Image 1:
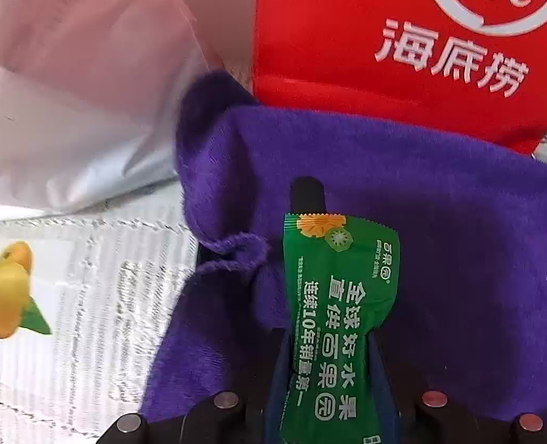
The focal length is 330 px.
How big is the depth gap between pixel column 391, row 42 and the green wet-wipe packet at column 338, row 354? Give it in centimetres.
3.9 centimetres

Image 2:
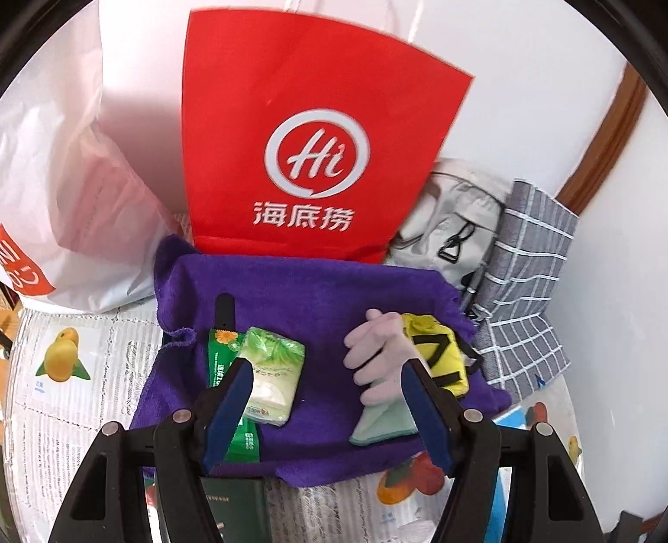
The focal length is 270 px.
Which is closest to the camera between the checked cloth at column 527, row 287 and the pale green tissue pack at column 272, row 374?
the pale green tissue pack

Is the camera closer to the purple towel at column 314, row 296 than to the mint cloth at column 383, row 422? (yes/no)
no

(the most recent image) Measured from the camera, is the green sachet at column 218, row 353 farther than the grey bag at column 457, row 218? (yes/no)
no

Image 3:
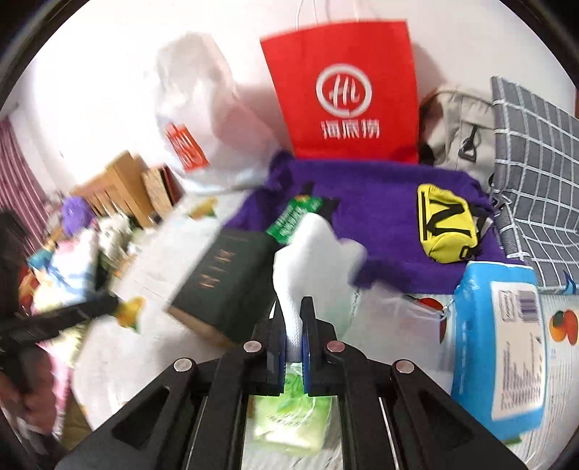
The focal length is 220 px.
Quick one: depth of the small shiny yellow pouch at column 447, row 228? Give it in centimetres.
21.1 centimetres

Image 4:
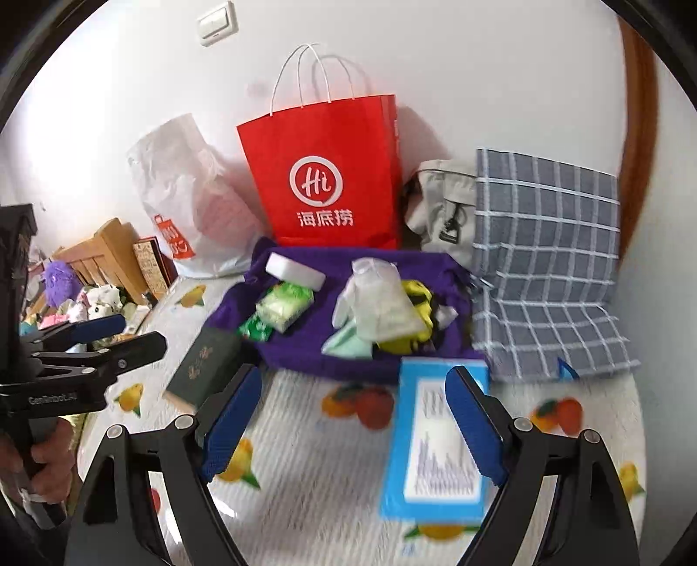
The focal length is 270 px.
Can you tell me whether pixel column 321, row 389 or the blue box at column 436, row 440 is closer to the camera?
the blue box at column 436, row 440

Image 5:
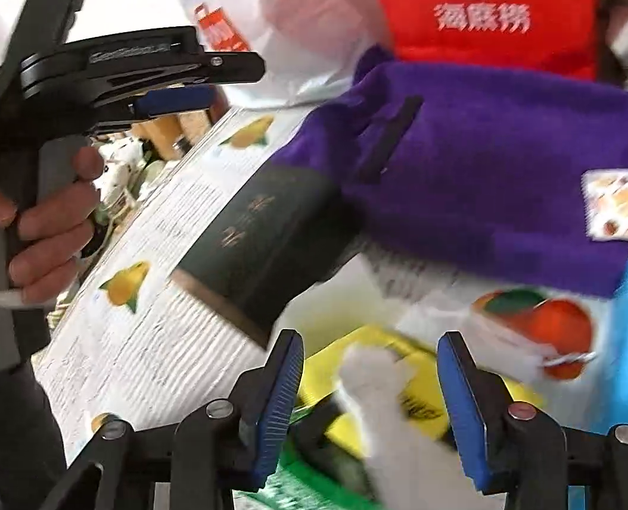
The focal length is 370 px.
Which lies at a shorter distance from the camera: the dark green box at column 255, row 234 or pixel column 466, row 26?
the dark green box at column 255, row 234

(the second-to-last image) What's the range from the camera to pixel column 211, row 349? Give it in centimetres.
29.8 centimetres

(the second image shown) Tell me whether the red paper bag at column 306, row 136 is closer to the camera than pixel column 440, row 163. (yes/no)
yes

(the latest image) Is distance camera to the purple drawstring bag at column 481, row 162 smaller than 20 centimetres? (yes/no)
no

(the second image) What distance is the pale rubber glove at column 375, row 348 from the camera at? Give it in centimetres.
24.3 centimetres

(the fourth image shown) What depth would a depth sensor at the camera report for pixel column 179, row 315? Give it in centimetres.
44.4 centimetres

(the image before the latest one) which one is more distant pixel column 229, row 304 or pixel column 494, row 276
pixel column 229, row 304

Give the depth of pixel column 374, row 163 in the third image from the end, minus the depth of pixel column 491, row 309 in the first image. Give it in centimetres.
17.0 centimetres

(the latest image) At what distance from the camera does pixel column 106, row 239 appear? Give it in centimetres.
99.2 centimetres

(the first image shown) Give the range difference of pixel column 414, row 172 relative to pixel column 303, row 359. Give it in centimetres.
8.8 centimetres

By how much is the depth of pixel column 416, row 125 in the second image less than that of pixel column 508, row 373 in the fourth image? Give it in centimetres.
6.3 centimetres

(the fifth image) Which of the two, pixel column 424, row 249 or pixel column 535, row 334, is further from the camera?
pixel column 424, row 249

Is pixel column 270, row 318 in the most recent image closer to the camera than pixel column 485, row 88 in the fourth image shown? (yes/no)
yes

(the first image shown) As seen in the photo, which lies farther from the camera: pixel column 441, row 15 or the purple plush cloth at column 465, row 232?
the purple plush cloth at column 465, row 232

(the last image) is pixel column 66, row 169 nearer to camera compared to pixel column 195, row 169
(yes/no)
yes

